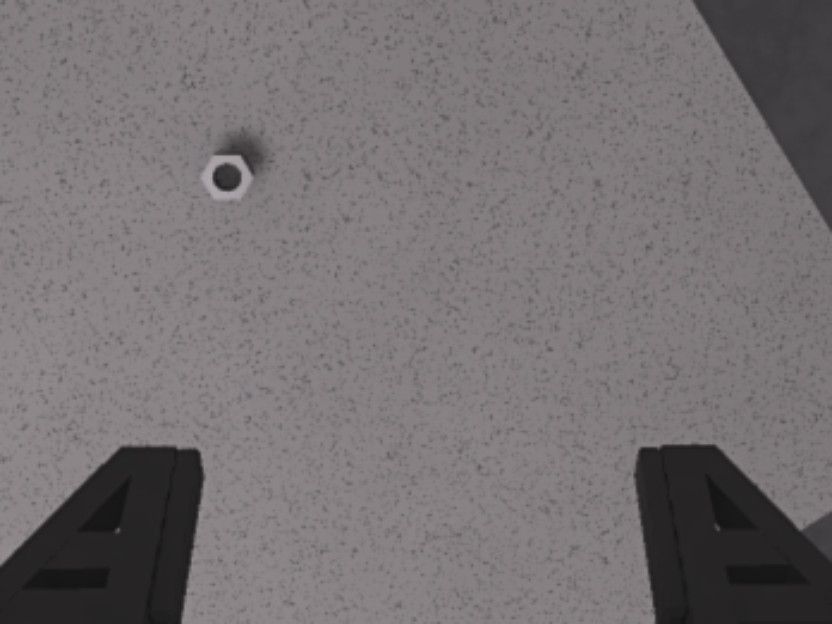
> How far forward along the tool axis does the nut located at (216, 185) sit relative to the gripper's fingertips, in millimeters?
Approx. 209 mm.
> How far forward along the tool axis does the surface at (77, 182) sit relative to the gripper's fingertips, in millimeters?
Approx. 212 mm.
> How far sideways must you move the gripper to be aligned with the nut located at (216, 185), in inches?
It's 2.4 in left.
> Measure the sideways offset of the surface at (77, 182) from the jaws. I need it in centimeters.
Probably 10.1 cm left.
